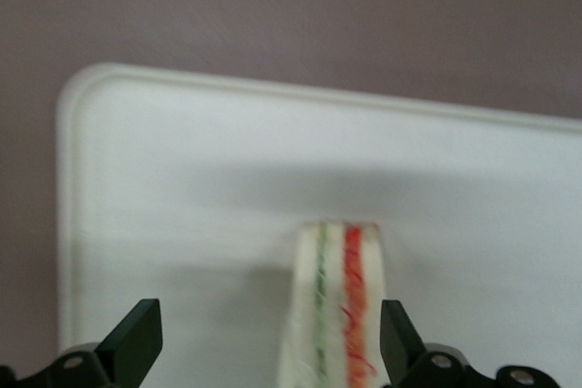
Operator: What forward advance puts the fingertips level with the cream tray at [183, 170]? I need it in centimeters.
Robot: Along the tool axis, the cream tray at [183, 170] sits beyond the tool tip by 8.1cm.
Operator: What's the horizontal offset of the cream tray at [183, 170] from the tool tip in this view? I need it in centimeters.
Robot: The lateral offset of the cream tray at [183, 170] from the gripper fingertips is 6.2cm to the left.
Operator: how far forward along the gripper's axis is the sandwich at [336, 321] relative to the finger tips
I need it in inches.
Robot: Counting only the direction the gripper points, the sandwich at [336, 321] is ahead of the jaw tips by 1.2in.
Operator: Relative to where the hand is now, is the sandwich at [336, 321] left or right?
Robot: From the hand's current position, the sandwich at [336, 321] is to the right.
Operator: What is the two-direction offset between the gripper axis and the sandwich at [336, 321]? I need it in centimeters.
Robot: In the gripper's frame, pointing the fingers straight at the sandwich at [336, 321] calls for a shift of 3.0cm to the right and 2.4cm down.
